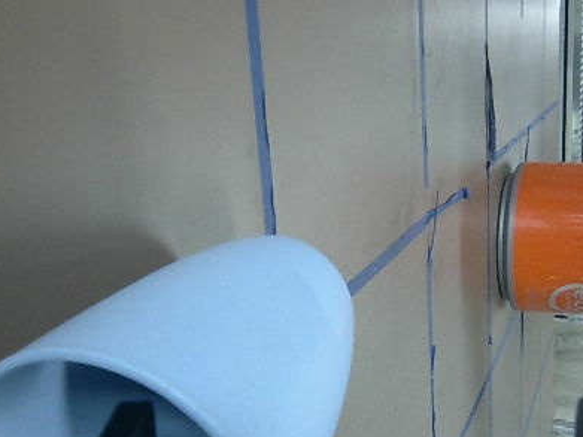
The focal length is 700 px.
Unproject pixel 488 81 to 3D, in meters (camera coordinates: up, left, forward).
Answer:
(0.141, -0.202, 0.715)

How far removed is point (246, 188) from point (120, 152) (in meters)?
0.078

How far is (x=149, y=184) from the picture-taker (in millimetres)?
232

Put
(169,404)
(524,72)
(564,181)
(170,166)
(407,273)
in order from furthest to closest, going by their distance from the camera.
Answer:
(524,72)
(564,181)
(407,273)
(170,166)
(169,404)

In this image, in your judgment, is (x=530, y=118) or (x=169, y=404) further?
(x=530, y=118)

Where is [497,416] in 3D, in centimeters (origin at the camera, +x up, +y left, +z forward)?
(-23.8, -24.7, 82.4)

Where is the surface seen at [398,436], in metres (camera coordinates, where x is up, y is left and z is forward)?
(-0.152, -0.075, 0.481)

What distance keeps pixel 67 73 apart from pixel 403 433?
0.379 metres

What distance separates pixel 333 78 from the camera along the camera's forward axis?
0.363m

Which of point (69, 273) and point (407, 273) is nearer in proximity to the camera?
point (69, 273)

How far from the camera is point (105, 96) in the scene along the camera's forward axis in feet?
0.699

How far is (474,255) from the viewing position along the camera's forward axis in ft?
2.256

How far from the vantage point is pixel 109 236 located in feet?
0.707

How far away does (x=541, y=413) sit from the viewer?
124.0 centimetres

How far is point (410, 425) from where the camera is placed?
0.506m

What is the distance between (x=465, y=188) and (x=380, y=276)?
241 mm

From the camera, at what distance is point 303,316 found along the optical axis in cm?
19.3

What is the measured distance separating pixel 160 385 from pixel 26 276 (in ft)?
0.214

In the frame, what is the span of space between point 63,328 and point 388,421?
0.340 metres

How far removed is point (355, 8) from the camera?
388 mm

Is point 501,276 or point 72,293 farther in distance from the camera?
point 501,276

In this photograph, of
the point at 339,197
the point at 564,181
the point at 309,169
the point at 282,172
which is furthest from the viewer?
the point at 564,181
